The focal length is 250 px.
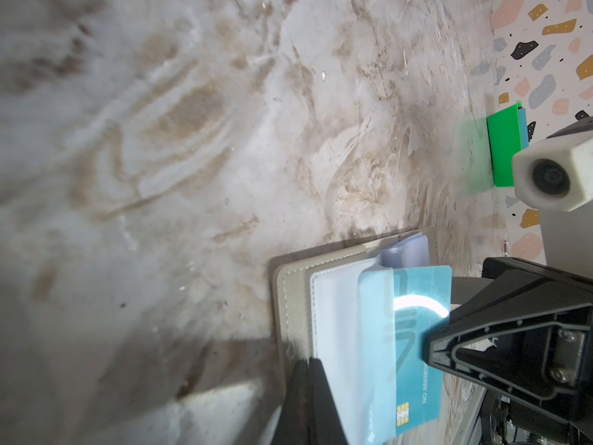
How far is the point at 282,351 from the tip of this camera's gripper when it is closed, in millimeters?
13

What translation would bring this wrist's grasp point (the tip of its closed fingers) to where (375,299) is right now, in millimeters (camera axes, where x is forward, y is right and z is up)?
(29, 36, 19)

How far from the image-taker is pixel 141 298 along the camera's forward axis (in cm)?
6.6

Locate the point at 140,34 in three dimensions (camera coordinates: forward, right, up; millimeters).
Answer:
(72, -42, 47)

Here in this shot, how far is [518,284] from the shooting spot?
0.447ft

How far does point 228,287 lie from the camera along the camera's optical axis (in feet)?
0.27

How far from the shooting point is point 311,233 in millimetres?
110

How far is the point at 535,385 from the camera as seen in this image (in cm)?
12.2

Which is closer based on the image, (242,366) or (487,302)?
(242,366)

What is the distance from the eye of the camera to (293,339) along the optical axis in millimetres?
96

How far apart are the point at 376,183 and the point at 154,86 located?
11.9 cm

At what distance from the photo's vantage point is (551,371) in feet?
0.39

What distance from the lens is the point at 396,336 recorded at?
124 millimetres

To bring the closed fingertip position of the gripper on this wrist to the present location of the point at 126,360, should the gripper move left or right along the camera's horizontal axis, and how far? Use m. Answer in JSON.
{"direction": "left", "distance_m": 0.046}

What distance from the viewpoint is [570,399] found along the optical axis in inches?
4.55

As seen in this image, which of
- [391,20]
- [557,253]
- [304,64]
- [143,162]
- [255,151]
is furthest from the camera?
[391,20]

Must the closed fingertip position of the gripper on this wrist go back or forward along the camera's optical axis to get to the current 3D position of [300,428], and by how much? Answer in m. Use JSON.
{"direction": "back", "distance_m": 0.030}

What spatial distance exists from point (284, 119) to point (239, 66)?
2.3cm

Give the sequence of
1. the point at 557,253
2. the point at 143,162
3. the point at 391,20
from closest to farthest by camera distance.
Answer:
1. the point at 143,162
2. the point at 557,253
3. the point at 391,20

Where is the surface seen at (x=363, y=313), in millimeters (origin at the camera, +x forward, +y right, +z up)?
(119, 33, -42)

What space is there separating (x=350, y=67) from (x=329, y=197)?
0.242 feet

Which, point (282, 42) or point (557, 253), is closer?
point (282, 42)

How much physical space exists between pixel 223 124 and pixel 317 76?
60mm

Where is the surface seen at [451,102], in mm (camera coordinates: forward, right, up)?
(274, 172, 123)

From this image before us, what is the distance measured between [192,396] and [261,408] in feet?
0.09

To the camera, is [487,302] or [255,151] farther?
[487,302]

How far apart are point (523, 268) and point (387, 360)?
0.350 feet
